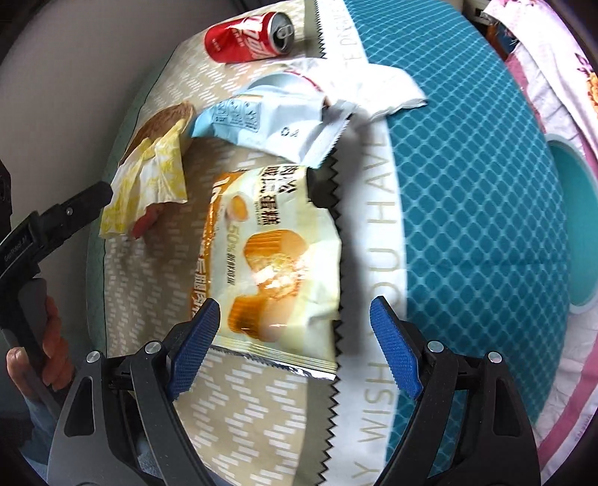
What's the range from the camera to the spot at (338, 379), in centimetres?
That's 13.1 centimetres.
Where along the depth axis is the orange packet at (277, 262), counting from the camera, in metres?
I'd estimate 0.127 metres.
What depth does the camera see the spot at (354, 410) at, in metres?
Somewhere near 0.122 metres.
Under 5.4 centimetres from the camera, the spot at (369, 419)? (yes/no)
no
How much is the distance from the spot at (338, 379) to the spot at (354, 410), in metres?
My estimate is 0.028 metres.
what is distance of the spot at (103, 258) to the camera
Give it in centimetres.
It's roughly 23.5 centimetres from the lens.
